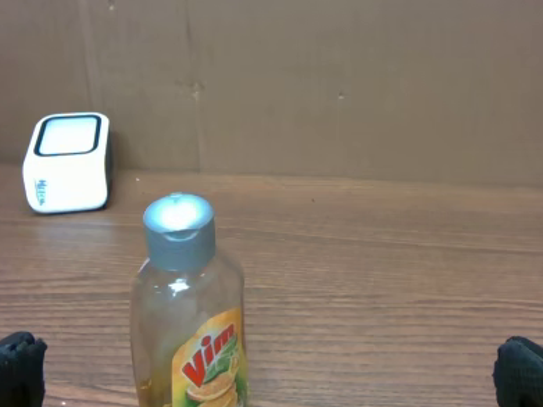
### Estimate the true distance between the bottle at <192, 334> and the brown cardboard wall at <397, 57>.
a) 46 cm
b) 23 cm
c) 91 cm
a

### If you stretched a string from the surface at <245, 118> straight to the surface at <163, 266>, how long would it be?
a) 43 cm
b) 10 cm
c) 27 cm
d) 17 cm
a

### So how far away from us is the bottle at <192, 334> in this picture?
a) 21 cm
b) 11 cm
a

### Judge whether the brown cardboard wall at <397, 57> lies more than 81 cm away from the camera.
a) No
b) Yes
a

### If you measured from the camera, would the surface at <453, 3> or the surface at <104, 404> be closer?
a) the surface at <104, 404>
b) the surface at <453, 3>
a

